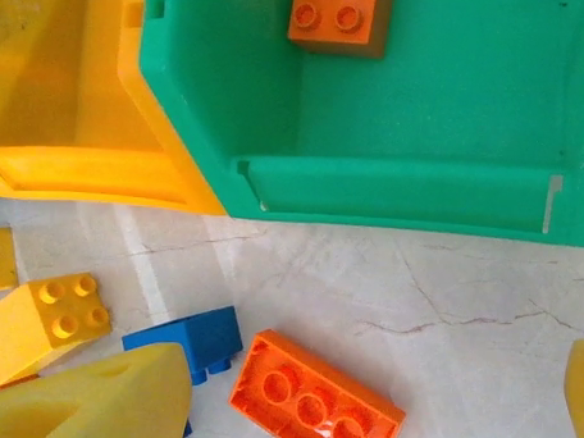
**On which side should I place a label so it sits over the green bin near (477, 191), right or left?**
Right

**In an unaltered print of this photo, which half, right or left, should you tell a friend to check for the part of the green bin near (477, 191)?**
Right

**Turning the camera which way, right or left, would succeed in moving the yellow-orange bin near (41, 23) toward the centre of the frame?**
Left

